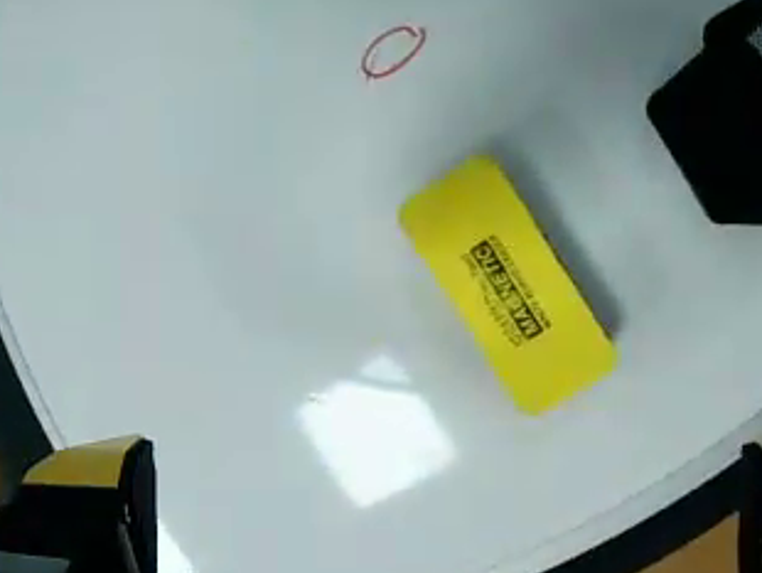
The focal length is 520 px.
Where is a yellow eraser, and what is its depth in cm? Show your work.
Pixel: (470, 227)
Endpoints: (440, 181), (576, 392)
Apparent span = sqrt((576 - 440)**2 + (392 - 181)**2) = 251 px
Real span ~ 10.8 cm
Distance from the camera = focal length * real span / apparent span = 520 * 10.8 / 251 = 22.4 cm
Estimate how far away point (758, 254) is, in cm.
22.4
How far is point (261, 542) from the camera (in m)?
0.255
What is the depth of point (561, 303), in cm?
21.1
